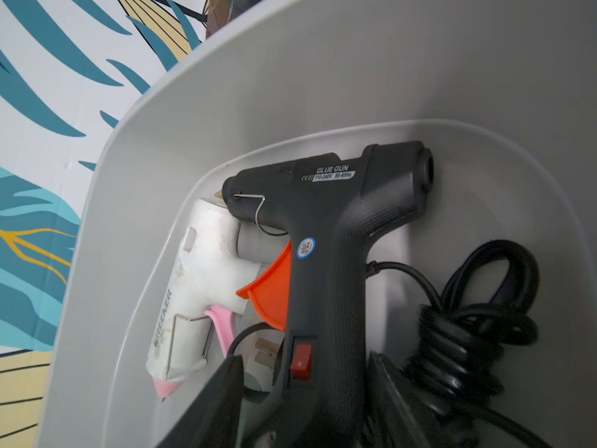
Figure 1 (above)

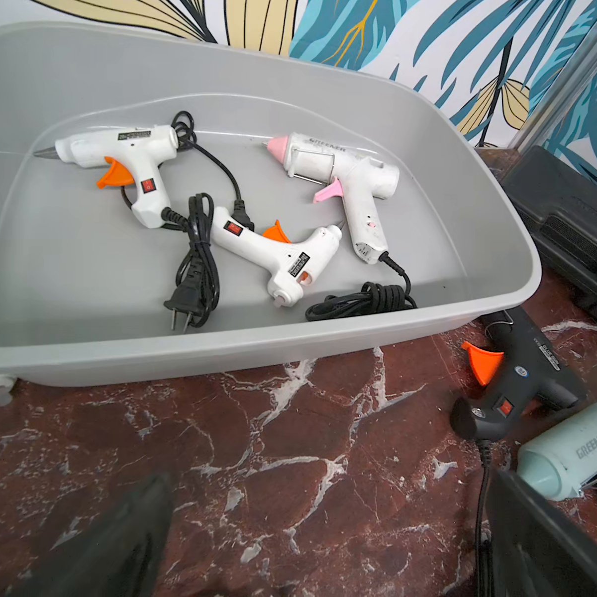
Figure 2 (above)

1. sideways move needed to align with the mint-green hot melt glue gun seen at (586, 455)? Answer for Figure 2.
Maybe 21.3 centimeters to the right.
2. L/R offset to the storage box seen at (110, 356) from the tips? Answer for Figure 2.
Around 10.7 centimeters to the left.
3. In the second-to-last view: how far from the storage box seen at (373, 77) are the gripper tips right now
Distance is 11.9 centimeters.
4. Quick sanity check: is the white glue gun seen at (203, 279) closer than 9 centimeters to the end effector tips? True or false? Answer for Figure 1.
false
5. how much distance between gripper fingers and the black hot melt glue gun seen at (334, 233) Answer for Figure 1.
roughly 5.0 centimeters
